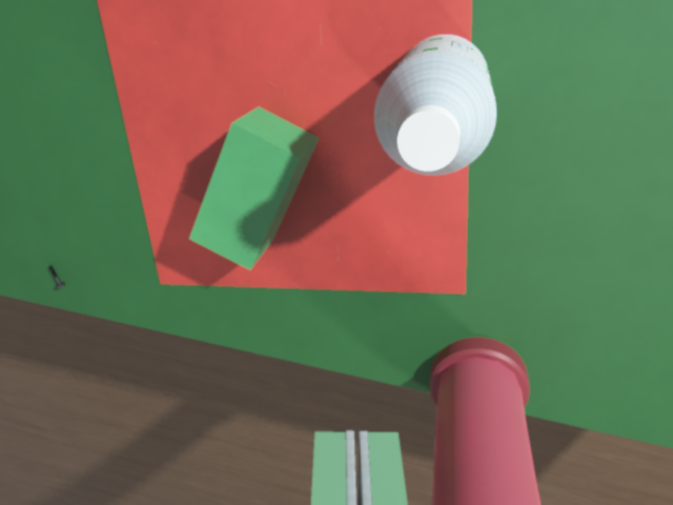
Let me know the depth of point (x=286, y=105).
18.8 inches

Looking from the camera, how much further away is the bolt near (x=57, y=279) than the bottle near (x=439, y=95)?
11.8 inches

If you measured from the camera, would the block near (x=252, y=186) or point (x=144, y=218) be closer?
the block near (x=252, y=186)

